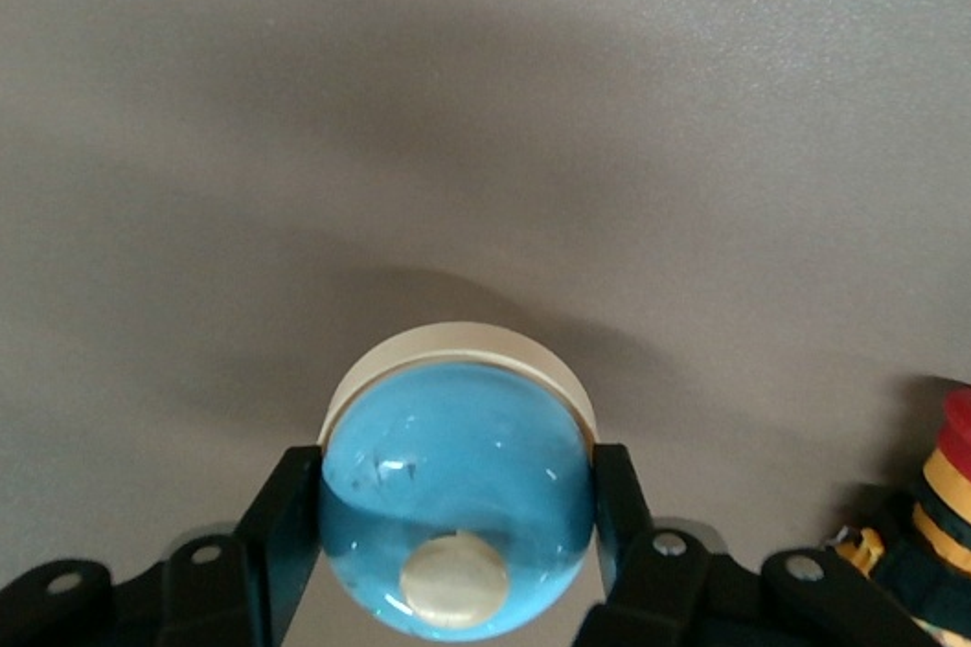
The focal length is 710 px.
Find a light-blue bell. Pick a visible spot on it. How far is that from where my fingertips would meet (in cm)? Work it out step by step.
Where the fingertips would meet: pixel (456, 476), depth: about 16.4 cm
Light-blue bell: pixel (458, 431), depth: about 13.1 cm
Ahead = object depth - fingertip depth = 13.1 - 16.4 = -3.3 cm
Right of the fingertips: about 0.3 cm
Down from the fingertips: about -2.0 cm
Straight-line distance = sqrt(ahead^2 + right^2 + down^2) = sqrt((-3.3)^2 + 0.3^2 + (-2.0)^2) = 3.9 cm
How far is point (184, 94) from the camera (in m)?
0.18
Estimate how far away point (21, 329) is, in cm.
20.6
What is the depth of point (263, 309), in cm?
19.7
